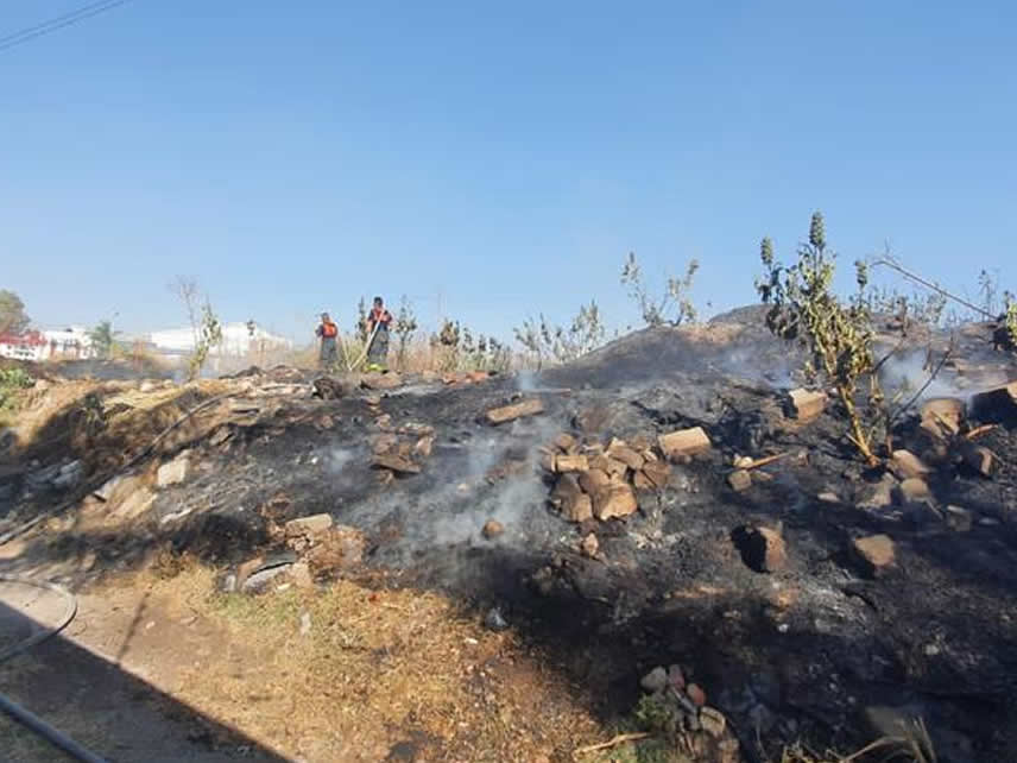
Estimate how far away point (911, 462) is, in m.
6.602
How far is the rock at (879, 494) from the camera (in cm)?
629.7
